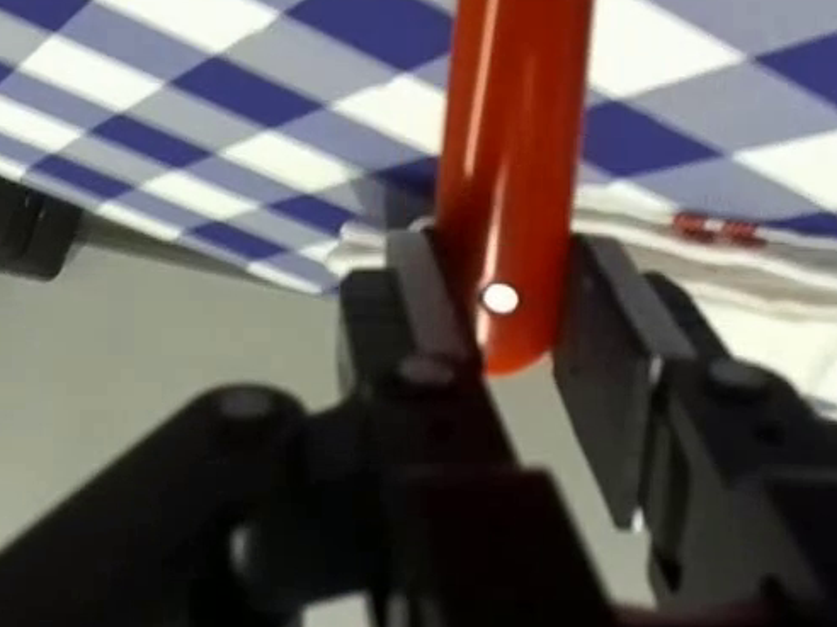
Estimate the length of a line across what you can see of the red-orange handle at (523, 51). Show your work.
Actual size ≈ 1.6 cm
Opposite edges: (453, 44), (585, 59)
Size in the image = sqrt((585 - 453)^2 + (59 - 44)^2) = 133 px
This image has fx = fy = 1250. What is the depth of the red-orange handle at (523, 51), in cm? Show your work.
Depth = focal length * actual size / size in the image = 1250 * 1.6 / 133 = 15.0 cm
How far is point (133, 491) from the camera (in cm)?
10.6
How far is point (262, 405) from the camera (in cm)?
11.8
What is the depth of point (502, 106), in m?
0.152
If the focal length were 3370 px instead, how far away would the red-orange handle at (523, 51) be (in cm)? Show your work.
Depth = focal length * actual size / size in the image = 3370 * 1.6 / 133 = 40.5 cm
